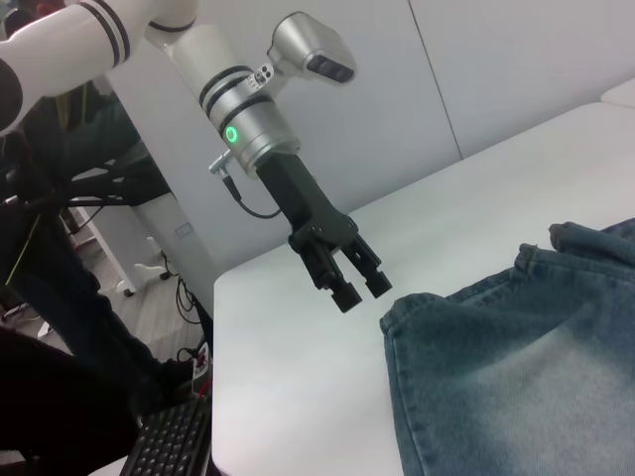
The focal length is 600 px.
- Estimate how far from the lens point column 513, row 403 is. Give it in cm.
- It's roughly 41.2 centimeters from the lens.
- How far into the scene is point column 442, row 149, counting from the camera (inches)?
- It's roughly 34.7 inches from the lens.
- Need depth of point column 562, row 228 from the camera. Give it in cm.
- 55.9 centimeters, roughly.
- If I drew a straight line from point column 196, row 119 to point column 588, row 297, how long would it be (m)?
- It comes to 0.532 meters.
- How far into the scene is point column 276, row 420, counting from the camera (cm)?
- Its depth is about 50.6 centimeters.
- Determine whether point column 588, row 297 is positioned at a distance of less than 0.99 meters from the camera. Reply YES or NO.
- YES.
